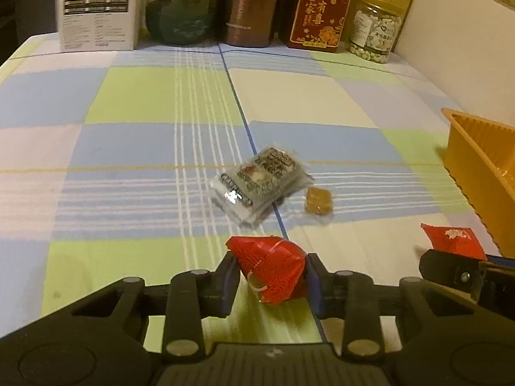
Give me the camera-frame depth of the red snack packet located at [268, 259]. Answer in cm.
about 14.1 centimeters
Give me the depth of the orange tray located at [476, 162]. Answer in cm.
about 28.2 centimeters
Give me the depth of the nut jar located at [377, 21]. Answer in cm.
about 54.3 centimeters
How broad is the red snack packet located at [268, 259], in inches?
about 1.1 inches
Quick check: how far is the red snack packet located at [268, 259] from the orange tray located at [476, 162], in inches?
about 10.6 inches
